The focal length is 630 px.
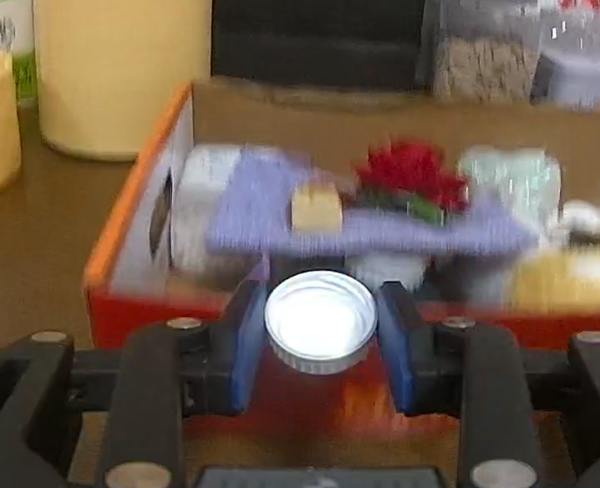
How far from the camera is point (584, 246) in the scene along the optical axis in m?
0.259

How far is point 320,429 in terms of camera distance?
0.232 m

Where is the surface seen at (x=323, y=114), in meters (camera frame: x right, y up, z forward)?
(0.015, 0.084, 0.397)

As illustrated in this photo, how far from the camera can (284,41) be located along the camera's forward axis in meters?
0.542

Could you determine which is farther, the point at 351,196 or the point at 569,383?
the point at 351,196

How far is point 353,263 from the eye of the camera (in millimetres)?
268

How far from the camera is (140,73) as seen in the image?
0.413m

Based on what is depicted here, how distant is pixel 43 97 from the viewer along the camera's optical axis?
435mm

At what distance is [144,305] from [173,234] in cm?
11.8

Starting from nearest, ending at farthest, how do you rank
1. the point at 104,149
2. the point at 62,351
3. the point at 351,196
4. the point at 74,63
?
the point at 62,351, the point at 351,196, the point at 74,63, the point at 104,149

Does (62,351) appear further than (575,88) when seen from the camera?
No

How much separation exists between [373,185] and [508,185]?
0.087 metres

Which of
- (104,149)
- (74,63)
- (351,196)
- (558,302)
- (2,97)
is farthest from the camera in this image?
(104,149)

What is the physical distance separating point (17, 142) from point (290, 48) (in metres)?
0.263

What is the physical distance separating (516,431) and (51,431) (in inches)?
2.48

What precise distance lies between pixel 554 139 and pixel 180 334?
374 millimetres

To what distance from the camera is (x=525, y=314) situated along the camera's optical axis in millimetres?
200

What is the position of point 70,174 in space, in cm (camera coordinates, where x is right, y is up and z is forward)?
(-16.1, 4.5, 41.5)

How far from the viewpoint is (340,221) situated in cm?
27.4

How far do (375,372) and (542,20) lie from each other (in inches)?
17.24

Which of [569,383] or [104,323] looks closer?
[569,383]

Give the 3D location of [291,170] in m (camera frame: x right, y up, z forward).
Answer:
(-0.005, 0.038, 0.322)

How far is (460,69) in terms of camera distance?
0.549 m
